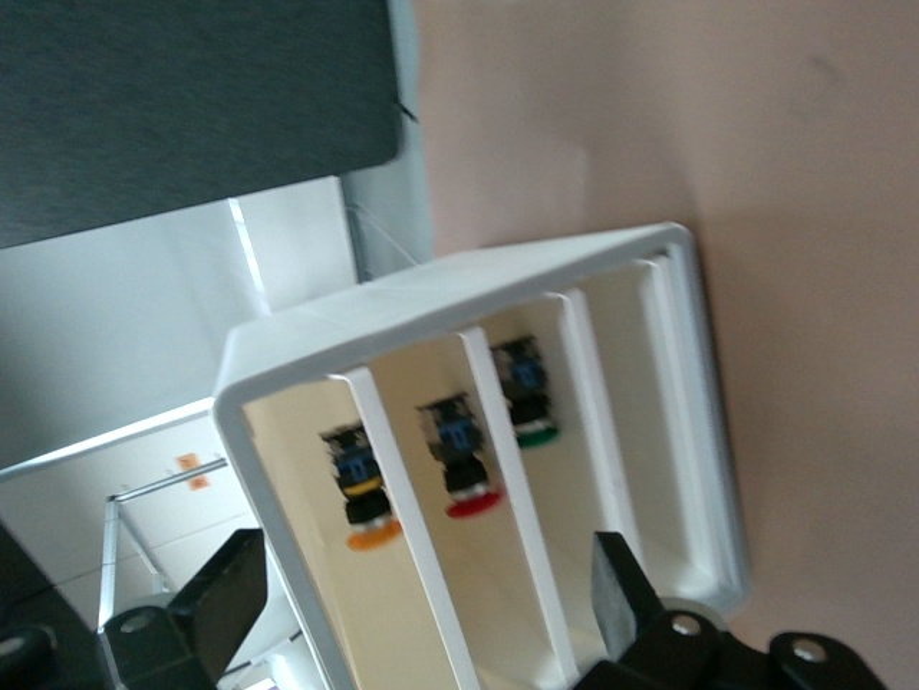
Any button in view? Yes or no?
yes
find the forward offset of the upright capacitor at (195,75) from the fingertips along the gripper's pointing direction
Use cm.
can't see any upright capacitor
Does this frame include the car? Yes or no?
no
